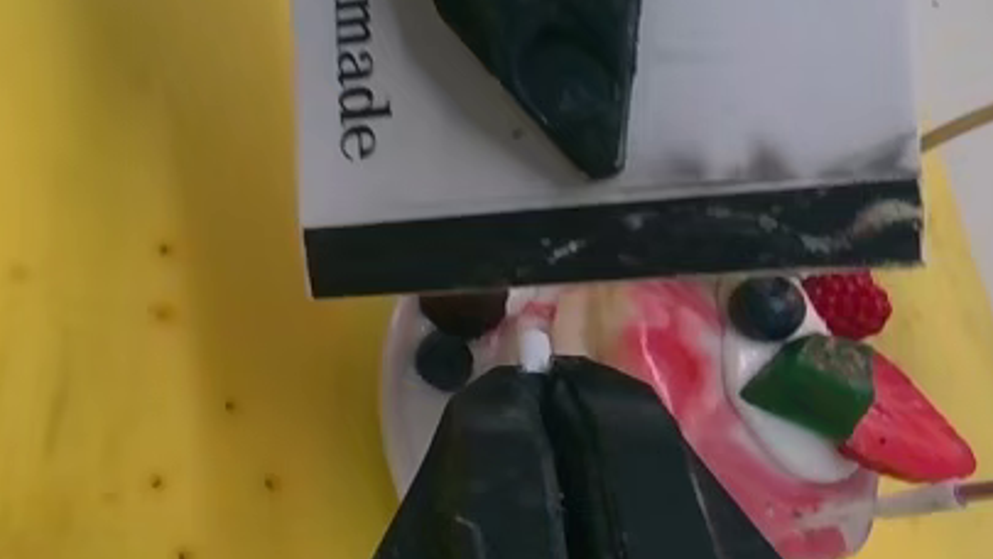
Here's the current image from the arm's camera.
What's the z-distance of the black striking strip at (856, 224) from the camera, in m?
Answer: 0.117 meters or so.
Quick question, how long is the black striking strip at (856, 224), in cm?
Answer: It measures roughly 7.9 centimeters.
